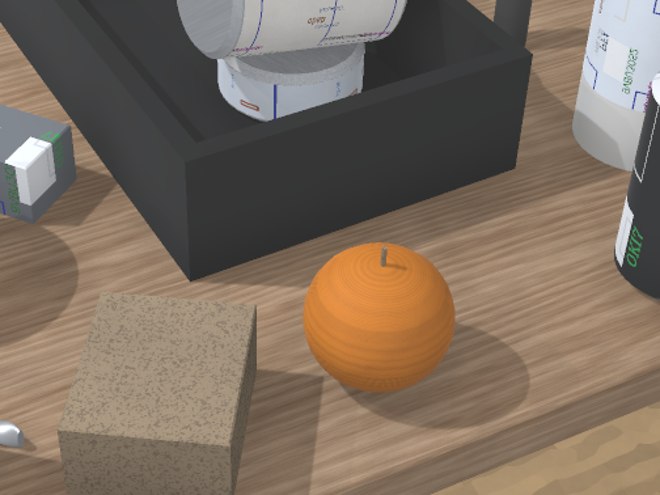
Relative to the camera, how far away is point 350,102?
0.67m

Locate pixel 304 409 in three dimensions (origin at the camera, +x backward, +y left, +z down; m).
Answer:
(-0.616, 0.012, 0.073)

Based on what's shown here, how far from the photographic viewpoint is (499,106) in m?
0.72

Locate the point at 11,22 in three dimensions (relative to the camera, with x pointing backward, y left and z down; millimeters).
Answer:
(-831, 196, -138)

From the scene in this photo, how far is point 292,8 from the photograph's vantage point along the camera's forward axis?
27.74 inches

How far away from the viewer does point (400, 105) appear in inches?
26.78

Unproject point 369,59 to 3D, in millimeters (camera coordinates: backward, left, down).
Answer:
(-831, -24, -115)

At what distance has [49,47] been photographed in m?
0.77

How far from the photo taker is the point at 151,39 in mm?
840

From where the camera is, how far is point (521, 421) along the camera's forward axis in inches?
24.31

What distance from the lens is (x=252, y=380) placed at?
2.016 ft

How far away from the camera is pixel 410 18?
785 mm
